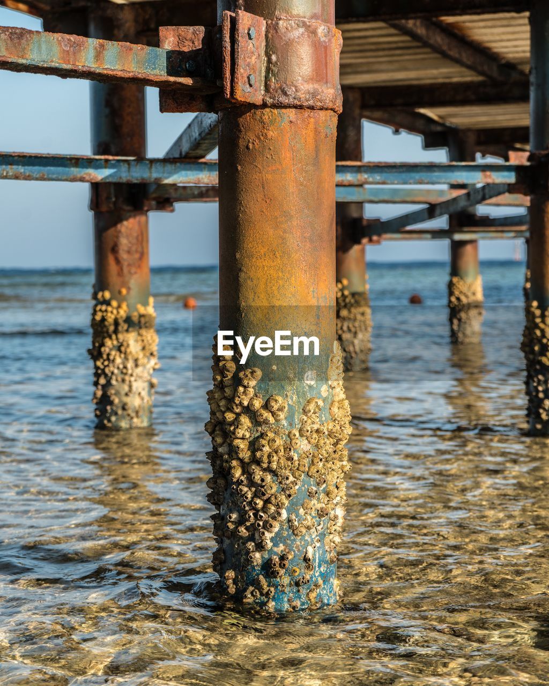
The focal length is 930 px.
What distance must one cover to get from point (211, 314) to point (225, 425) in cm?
3277

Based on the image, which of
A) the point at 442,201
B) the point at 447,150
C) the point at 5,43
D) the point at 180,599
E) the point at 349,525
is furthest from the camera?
the point at 447,150

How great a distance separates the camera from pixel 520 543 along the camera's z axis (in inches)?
210

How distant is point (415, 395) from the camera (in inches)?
456

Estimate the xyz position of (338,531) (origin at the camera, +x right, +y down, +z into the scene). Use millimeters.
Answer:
(281, 836, 4105)

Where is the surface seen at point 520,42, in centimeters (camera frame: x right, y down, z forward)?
(281, -343, 1059)

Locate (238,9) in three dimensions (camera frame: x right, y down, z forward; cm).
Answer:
(-15, -139, 387)

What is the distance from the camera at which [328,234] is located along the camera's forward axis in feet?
13.2

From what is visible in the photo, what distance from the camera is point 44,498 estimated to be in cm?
664

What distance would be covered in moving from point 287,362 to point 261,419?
0.26 m

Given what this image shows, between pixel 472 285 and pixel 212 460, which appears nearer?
pixel 212 460

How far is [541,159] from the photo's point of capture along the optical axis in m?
7.79

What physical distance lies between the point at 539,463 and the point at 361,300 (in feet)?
19.4

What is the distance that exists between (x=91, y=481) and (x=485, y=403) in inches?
208

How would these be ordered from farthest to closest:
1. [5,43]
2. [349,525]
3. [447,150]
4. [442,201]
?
1. [447,150]
2. [442,201]
3. [349,525]
4. [5,43]

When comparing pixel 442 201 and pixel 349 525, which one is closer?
pixel 349 525

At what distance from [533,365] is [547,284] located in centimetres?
73

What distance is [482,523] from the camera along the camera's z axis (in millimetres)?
5789

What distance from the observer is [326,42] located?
12.9 ft

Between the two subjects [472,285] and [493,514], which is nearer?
[493,514]

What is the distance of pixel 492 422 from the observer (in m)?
9.46

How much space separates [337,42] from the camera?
158 inches

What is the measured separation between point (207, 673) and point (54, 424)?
6697 millimetres
